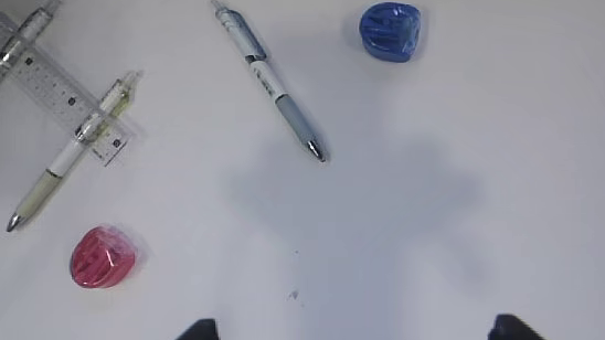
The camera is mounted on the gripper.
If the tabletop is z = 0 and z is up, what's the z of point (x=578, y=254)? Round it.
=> 0 inches
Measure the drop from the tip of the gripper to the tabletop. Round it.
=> 10 inches
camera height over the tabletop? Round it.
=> 15 inches
